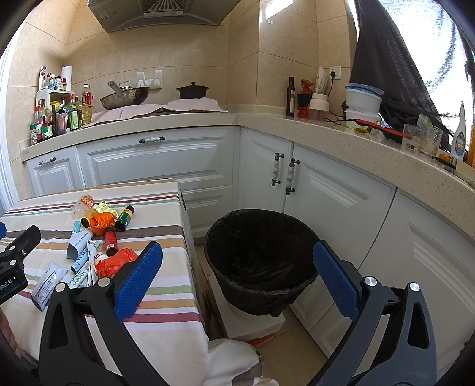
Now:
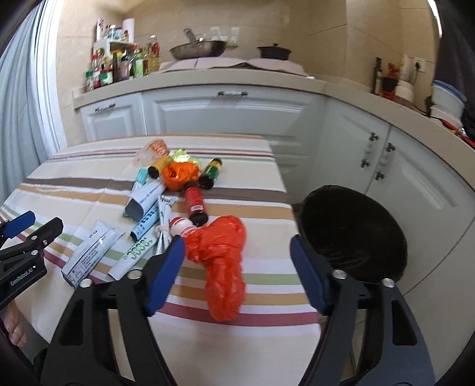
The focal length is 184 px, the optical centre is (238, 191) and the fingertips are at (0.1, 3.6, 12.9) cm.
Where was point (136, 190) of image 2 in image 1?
[73, 237]
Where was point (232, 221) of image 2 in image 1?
[125, 252]
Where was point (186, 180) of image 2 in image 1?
[105, 226]
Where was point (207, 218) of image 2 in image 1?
[116, 252]
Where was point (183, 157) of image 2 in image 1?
[103, 208]
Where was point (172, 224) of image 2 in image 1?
[95, 259]
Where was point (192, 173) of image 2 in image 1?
[109, 221]
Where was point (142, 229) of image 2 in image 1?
[78, 264]
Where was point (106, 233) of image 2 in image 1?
[56, 269]
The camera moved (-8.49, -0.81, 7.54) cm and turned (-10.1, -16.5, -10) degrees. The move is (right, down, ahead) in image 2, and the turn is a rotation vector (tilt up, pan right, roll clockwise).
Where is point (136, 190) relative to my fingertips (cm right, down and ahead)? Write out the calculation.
In image 1: (73, 237)
Lens distortion: too large to triangulate
Depth ≈ 21.1 cm
Right of the camera ≈ -13.1 cm
Down from the camera ≈ -0.1 cm
Offset = (right, down, depth) - fingertips = (-13.1, -0.1, 21.1) - (0.1, 3.6, 12.9) = (-13.2, -3.7, 8.2) cm
Between the fingers? no
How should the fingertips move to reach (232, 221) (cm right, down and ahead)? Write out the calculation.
In image 1: (125, 252)
Lens distortion: too large to triangulate
Depth ≈ 16.1 cm
Right of the camera = (x - centre x) · depth / focal length = (232 - 238) · 16.1 / 184 = -0.5 cm
Down from the camera = (y - centre y) · depth / focal length = (221 - 191) · 16.1 / 184 = 2.6 cm
Offset = (right, down, depth) - fingertips = (-0.5, 2.6, 16.1) - (0.1, 3.6, 12.9) = (-0.6, -1.0, 3.2) cm
Between the fingers? no
